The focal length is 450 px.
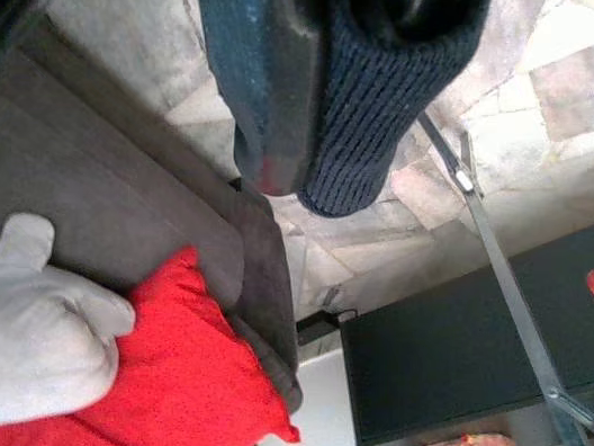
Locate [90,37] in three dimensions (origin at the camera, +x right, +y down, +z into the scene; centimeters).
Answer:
(-36.8, -33.1, 79.5)

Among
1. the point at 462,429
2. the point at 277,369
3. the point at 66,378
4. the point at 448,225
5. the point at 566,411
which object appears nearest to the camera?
the point at 566,411

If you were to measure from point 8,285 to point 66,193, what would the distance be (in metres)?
0.128

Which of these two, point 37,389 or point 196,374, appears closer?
point 37,389

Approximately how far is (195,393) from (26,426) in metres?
0.261

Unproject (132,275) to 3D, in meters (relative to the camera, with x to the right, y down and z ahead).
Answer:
(-0.237, 0.074, 0.653)

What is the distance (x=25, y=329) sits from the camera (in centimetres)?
51.5

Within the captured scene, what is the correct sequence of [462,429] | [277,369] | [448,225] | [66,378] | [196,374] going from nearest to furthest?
[66,378] < [196,374] < [277,369] < [462,429] < [448,225]

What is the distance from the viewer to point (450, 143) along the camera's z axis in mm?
1058

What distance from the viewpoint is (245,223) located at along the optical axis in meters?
0.960

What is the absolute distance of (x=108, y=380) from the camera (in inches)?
24.10

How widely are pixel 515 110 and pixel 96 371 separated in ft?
3.166

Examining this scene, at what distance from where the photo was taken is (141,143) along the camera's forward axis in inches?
29.88

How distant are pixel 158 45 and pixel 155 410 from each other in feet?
2.027

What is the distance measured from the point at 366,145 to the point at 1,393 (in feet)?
1.995

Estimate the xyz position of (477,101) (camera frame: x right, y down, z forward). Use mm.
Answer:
(394, -265, 974)

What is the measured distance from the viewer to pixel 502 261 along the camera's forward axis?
0.606 m

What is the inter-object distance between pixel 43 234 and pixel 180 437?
36.0cm

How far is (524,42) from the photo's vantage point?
88.0 cm

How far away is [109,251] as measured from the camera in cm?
62.6

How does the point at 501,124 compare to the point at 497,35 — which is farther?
the point at 501,124

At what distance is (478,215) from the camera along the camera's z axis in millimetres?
681

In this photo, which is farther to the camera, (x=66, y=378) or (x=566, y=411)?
(x=66, y=378)
